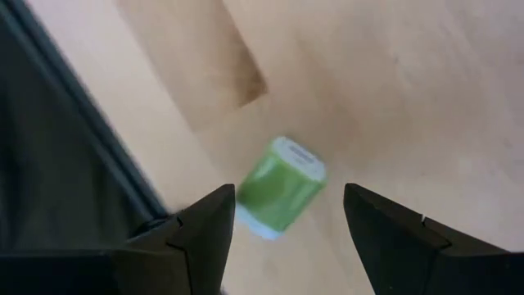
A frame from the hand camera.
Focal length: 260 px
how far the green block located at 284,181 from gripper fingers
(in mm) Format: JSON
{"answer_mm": 7}

